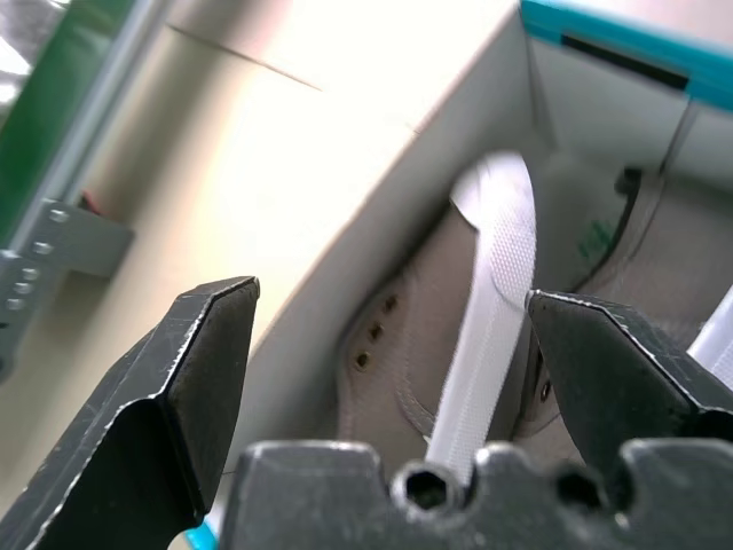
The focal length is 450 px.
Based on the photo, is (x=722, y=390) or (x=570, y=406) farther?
(x=570, y=406)

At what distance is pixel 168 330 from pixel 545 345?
0.075 m

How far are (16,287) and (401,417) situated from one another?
0.829 feet

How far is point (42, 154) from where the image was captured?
25.4 cm

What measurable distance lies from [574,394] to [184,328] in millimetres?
71

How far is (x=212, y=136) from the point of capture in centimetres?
32.2

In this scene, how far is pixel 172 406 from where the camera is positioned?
0.059 m

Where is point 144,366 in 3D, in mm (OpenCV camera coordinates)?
(-30, 13, 63)

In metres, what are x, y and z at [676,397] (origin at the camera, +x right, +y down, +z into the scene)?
(0.044, 0.017, 0.062)

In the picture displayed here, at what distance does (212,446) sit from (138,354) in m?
0.019

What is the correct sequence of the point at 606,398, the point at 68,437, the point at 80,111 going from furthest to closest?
the point at 80,111 > the point at 606,398 > the point at 68,437

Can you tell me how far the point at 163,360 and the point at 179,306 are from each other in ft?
0.044

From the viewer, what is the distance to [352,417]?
6.89 inches

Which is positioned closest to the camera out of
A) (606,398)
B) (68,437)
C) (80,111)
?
(68,437)

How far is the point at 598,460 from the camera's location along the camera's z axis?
7.7 cm

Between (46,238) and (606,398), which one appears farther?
(46,238)

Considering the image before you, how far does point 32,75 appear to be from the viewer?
23.6 centimetres

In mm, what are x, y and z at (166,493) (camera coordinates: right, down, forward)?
(-28, 31, 64)

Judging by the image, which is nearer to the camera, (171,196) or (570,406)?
(570,406)

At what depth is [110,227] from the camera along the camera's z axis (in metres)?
0.310

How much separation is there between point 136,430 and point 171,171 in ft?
1.017

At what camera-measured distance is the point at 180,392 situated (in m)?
0.061

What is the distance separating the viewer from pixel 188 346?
0.216 feet
